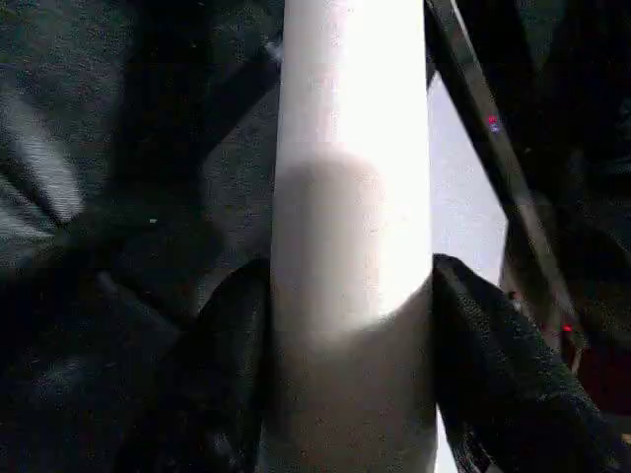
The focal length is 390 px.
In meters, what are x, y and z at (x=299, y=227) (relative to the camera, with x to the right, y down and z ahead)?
(-0.004, -0.003, 0.088)

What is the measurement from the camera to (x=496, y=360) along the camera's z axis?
66 mm

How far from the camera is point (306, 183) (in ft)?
0.293

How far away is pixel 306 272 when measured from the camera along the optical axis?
0.278 feet

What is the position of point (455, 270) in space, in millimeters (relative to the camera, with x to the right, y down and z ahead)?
(33, 7, 90)

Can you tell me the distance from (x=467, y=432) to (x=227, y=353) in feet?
0.152

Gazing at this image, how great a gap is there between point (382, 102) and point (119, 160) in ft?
0.322

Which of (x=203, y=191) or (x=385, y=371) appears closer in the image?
(x=385, y=371)

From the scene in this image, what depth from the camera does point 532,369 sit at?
0.205 ft

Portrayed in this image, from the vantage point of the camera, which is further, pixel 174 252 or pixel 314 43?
pixel 174 252

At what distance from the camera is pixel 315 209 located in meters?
0.087

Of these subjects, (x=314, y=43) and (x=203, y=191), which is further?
(x=203, y=191)

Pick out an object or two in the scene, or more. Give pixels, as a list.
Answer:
- dark rail [484,119]

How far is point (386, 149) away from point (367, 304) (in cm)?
3.6

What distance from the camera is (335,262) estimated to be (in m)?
0.083

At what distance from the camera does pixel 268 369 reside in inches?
3.45

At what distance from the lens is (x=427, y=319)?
87 mm
